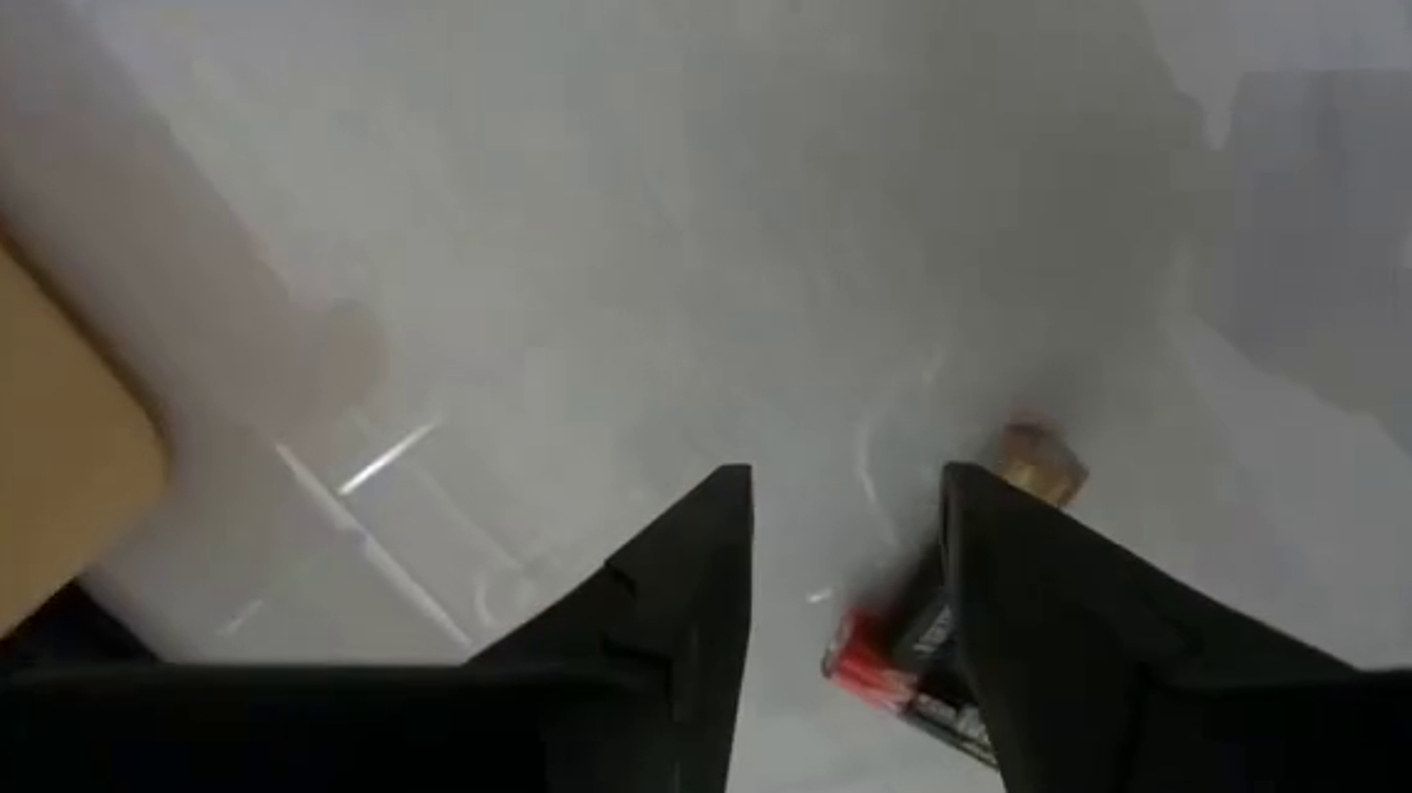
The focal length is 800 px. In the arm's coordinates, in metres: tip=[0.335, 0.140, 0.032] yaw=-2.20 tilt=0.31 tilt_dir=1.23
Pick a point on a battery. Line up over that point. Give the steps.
Battery: pixel (908, 644)
Spot straight below the gripper: (872, 423)
Error right in the image ≈ 0.010 m
Error up in the image ≈ -0.039 m
Image right, in the arm's axes = (cos(yaw), sin(yaw)) = (cos(-2.20), sin(-2.20)) = (-0.589, -0.808)
Image up, in the arm's axes = (-sin(yaw), cos(yaw)) = (0.808, -0.589)
Move = error right * image right + error up * image up = 0.010 * (-0.589, -0.808) + (-0.039) * (0.808, -0.589) = (-0.037, 0.015) m
New position = tip + move = (0.335, 0.140) + (-0.037, 0.015) = (0.298, 0.155) m
Length of the move = sqrt((-0.037)^2 + 0.015^2) = 0.040 m
Lined up already (within 0.02 m)? 0.040 >= 0.02, so no
